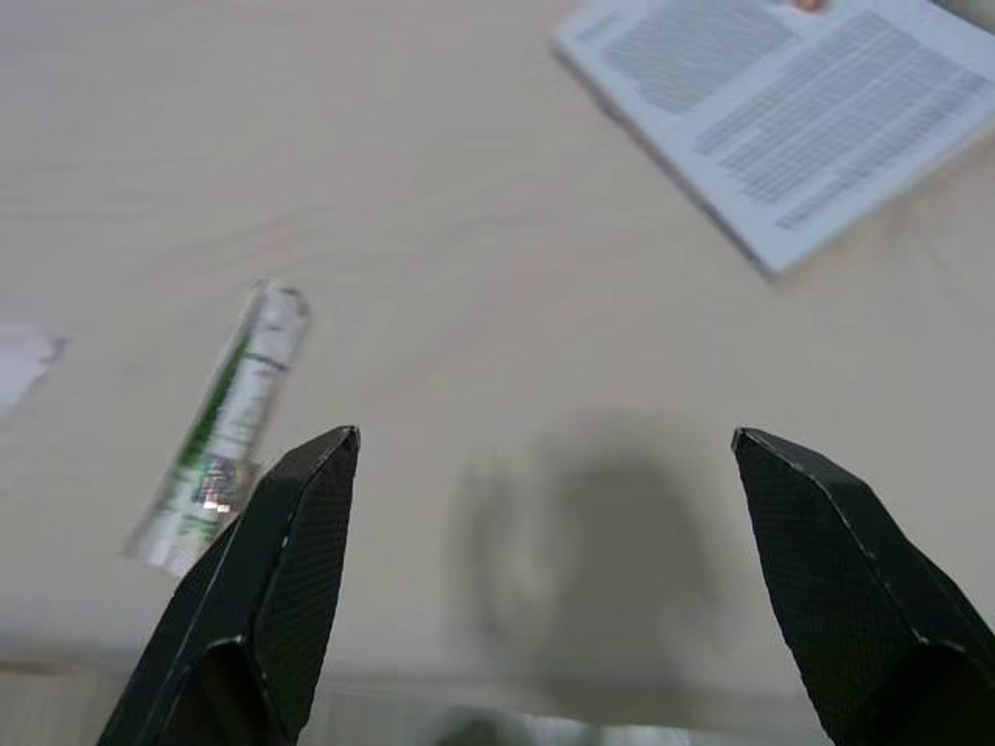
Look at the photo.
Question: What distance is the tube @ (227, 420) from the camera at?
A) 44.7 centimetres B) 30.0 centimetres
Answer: B)

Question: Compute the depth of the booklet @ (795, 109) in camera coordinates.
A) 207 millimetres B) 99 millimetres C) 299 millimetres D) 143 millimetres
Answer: C)

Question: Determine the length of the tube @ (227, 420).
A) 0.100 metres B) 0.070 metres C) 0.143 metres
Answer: C)

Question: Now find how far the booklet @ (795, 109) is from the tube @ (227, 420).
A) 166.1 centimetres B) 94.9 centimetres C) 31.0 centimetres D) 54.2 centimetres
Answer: C)

